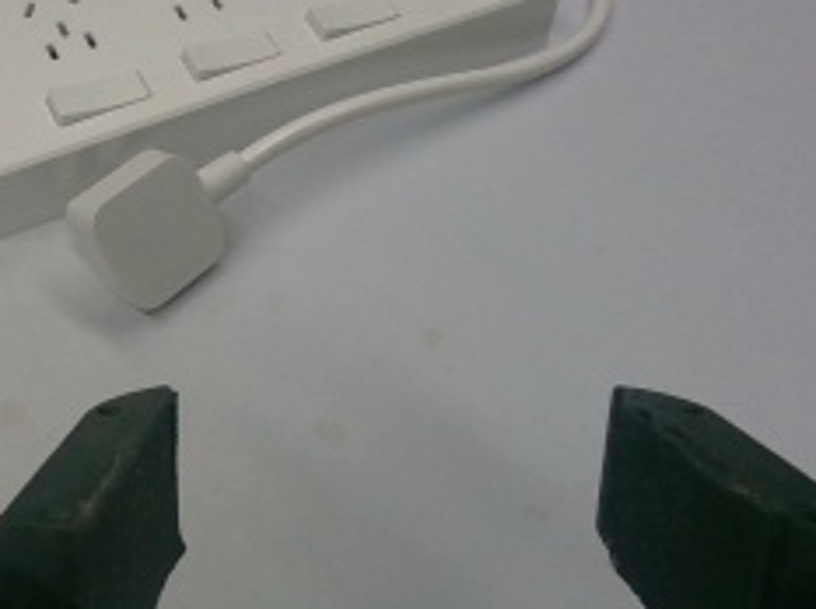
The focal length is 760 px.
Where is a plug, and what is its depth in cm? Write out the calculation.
Location: (145, 218)
Opposite edges: (94, 270), (238, 159)
Span in pixels = sqrt((238 - 94)^2 + (270 - 159)^2) = 182 px
Physical span: about 5.4 cm
Depth = focal length * physical span / span in pixels = 760 * 5.4 / 182 = 22.5 cm
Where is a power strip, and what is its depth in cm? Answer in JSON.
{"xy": [82, 71], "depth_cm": 24.0}
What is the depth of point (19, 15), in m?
0.251
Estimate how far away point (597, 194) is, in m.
0.250
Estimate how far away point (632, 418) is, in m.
0.092
